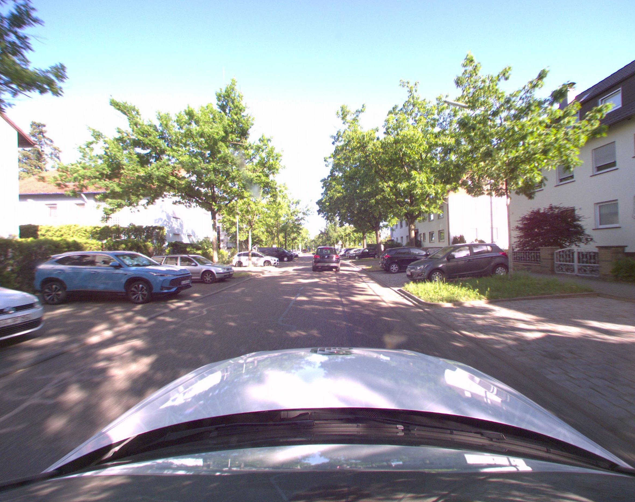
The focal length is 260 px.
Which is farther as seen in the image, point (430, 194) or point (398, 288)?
point (430, 194)

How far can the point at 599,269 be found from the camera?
8232 millimetres

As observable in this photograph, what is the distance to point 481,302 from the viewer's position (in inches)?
254

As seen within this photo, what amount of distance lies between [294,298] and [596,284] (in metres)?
8.81

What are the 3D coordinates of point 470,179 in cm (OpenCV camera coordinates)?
(567, -263, 945)

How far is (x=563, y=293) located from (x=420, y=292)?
3489mm

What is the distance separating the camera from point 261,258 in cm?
2523

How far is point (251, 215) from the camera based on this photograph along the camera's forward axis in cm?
2275

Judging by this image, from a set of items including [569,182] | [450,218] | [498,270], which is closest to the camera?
[498,270]

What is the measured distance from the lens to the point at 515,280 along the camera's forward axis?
7.45 metres

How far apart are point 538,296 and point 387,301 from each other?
3.82 metres

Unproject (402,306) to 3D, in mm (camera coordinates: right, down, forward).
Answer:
(2206, 1425, 6788)

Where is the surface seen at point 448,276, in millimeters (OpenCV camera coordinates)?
(5038, 989, 9889)

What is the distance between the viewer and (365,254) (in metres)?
33.3

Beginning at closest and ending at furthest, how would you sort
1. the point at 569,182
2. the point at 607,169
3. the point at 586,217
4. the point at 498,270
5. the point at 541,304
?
the point at 541,304 → the point at 498,270 → the point at 607,169 → the point at 586,217 → the point at 569,182

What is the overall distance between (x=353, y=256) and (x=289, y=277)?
20204 mm

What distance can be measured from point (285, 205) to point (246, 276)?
1027 inches

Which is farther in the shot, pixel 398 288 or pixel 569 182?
pixel 569 182

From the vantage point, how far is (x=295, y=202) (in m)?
44.8

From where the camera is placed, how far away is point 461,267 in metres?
9.84

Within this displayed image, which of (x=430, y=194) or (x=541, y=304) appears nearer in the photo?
(x=541, y=304)

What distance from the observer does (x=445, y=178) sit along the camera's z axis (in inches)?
340

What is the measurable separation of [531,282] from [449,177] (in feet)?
13.0
